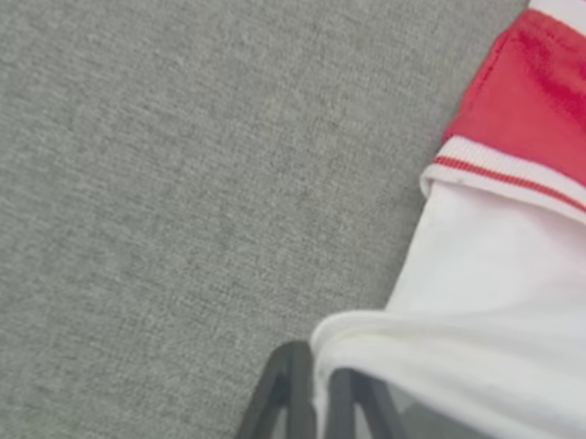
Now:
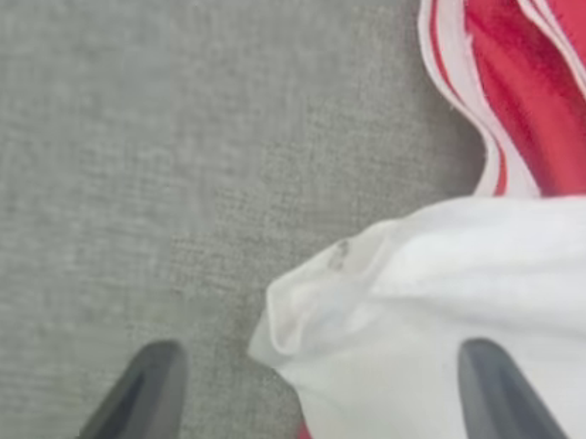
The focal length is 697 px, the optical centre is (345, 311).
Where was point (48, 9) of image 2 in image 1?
out of view
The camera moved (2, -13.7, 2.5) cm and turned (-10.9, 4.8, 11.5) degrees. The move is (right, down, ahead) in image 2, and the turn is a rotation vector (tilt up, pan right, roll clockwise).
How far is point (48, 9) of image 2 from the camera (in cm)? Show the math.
Same point in image 1: out of view, so can't triangulate
Depth by eye: about 17.3 cm
